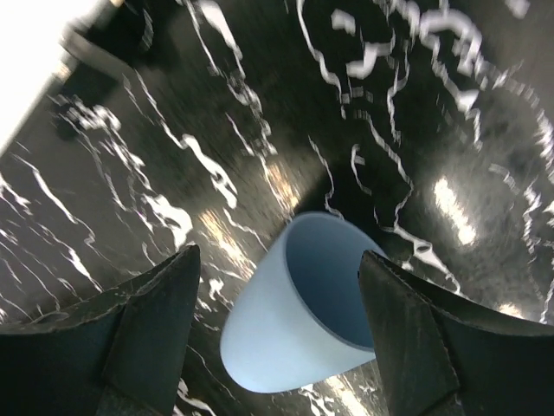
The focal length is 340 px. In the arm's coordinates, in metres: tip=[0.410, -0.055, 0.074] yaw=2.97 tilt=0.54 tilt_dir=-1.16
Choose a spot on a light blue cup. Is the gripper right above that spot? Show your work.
Light blue cup: pixel (297, 328)
Where the gripper would land: (309, 202)
Offset right in the picture ≈ 0.014 m (as if seen from straight overhead; perspective puts the point's pixel left of the landing spot)
Offset up in the picture ≈ -0.024 m
Picture right, in the arm's axes = (cos(yaw), sin(yaw)) = (cos(2.97), sin(2.97)) = (-0.985, 0.171)
Picture up, in the arm's axes = (-sin(yaw), cos(yaw)) = (-0.171, -0.985)
Move = offset right · picture right + offset up · picture up = 0.014 · (-0.985, 0.171) + (-0.024) · (-0.171, -0.985) = (-0.010, 0.026) m
Target = tip + move = (0.410, -0.055) + (-0.010, 0.026) = (0.400, -0.029) m
Distance to move = √((-0.010)² + 0.026²) = 0.028 m
Lined up (within 0.02 m)? 0.028 ≥ 0.02, so no
